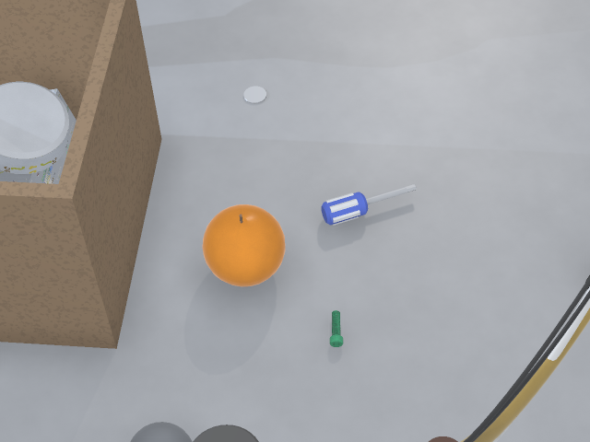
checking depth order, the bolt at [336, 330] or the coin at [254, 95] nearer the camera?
the bolt
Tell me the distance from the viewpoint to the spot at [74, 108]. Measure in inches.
45.4 inches
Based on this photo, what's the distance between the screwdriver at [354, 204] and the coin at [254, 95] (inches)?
8.0 inches
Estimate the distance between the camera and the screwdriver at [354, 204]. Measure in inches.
43.7 inches
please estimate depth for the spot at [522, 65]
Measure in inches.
49.3 inches
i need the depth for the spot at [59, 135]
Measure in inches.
40.6 inches
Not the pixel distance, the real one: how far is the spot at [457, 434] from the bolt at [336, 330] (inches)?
5.7 inches
